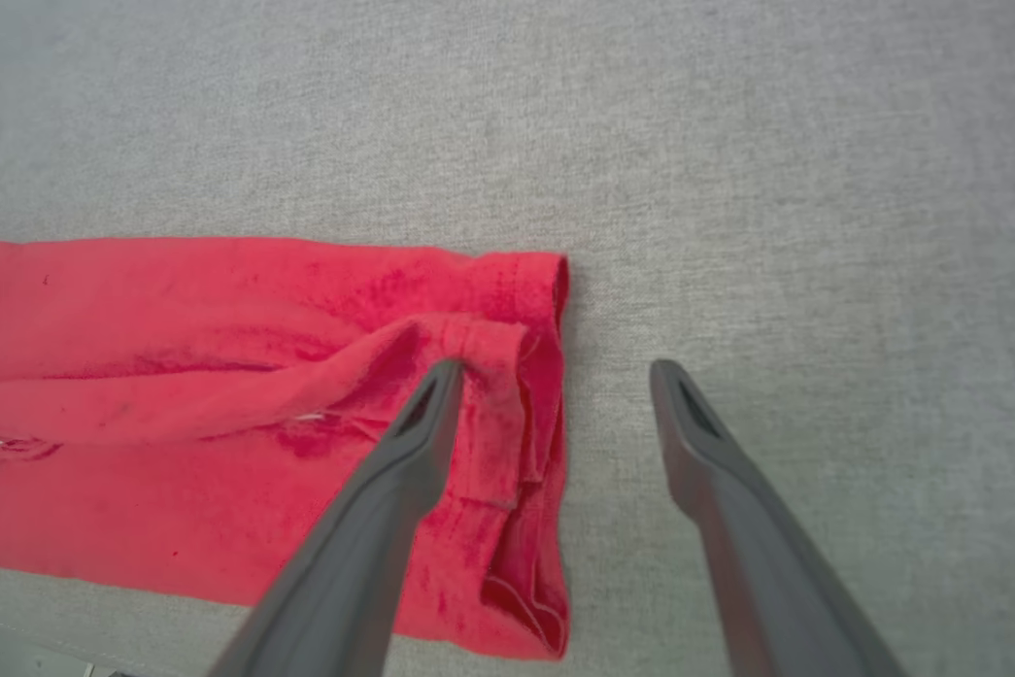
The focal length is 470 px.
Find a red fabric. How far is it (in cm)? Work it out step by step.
Position in the image: (139, 355)
Edges: (240, 603), (260, 239)
Size in pixels = √((260 - 240)² + (603 - 239)²) = 365 px
True size ≈ 13.1 cm
Depth = focal length × true size / size in pixels = 470 × 13.1 / 365 = 16.9 cm
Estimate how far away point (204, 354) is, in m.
0.169
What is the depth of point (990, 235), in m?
0.122
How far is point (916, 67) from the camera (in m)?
0.134
